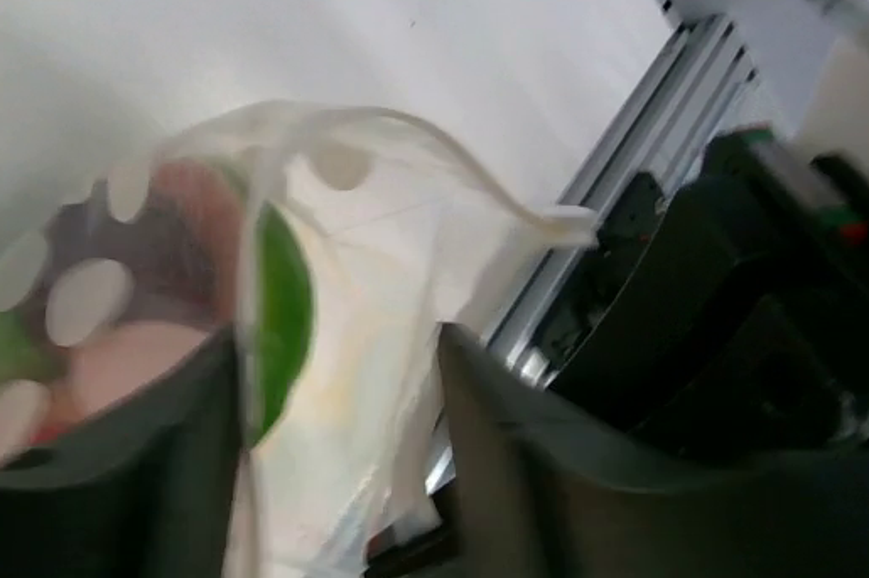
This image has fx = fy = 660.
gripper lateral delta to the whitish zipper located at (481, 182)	right: 9.0 centimetres
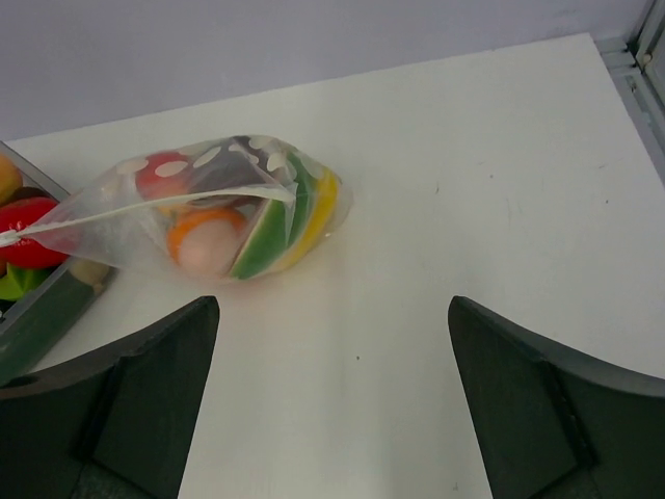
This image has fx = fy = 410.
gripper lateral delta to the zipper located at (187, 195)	left: 12.4 centimetres
